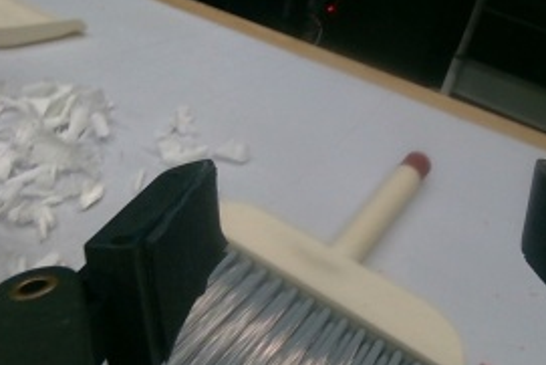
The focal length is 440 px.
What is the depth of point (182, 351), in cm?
19.0
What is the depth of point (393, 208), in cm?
30.8
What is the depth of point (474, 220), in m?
0.330
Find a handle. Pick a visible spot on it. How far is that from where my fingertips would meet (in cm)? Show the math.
Where the fingertips would meet: pixel (372, 198), depth ≈ 11.2 cm
Handle: pixel (355, 242), depth ≈ 27.5 cm
Ahead = object depth - fingertip depth = 27.5 - 11.2 = 16.3 cm
Right of the fingertips ≈ 0.2 cm
Down from the fingertips ≈ 3.7 cm
Distance = √(ahead² + right² + down²) = √(16.3² + 0.2² + 3.7²) = 16.7 cm
